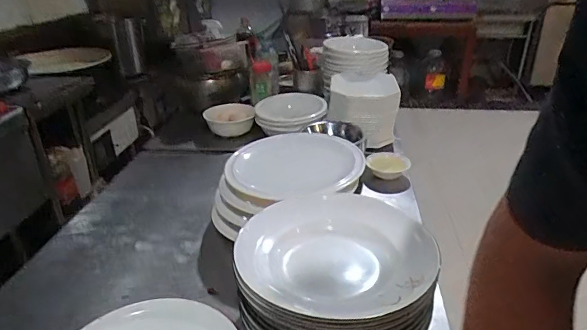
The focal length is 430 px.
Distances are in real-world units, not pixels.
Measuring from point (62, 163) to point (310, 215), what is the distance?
6.330ft

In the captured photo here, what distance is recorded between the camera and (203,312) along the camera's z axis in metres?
0.586

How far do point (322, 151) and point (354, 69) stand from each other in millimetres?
446

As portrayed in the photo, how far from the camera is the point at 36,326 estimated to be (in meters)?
0.707

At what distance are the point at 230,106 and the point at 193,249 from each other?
0.588 m

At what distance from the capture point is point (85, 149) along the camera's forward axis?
248.2cm

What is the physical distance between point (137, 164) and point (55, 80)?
1490 millimetres

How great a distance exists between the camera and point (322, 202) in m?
0.779

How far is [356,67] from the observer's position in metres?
1.339

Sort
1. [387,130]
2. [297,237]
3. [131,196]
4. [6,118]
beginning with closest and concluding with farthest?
[297,237], [131,196], [387,130], [6,118]

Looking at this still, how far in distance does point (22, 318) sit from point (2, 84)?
186.5cm

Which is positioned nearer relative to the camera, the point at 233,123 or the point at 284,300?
the point at 284,300

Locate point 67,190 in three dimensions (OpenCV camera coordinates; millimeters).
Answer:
(-1140, 129, 2149)

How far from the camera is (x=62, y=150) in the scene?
2232 millimetres

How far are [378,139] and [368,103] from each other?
0.108 meters

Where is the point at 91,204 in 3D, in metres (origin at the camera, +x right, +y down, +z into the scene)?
(-0.506, 0.099, 1.067)

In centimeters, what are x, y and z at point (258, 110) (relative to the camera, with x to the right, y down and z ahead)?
(-11.4, -17.4, 136.0)

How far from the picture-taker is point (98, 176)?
256.8cm

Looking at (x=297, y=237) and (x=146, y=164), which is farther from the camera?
(x=146, y=164)

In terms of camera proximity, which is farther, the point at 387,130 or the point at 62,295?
the point at 387,130

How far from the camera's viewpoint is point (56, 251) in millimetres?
872

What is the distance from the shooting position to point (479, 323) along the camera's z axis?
0.382 m

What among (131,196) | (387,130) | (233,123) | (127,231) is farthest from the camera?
(233,123)
